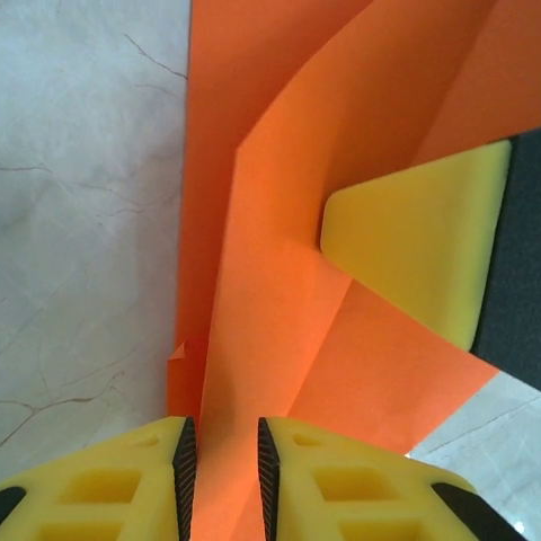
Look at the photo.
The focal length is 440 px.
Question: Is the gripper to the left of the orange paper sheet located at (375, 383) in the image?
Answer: Yep

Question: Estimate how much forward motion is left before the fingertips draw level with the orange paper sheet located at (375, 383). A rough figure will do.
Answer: Roughly 28 mm

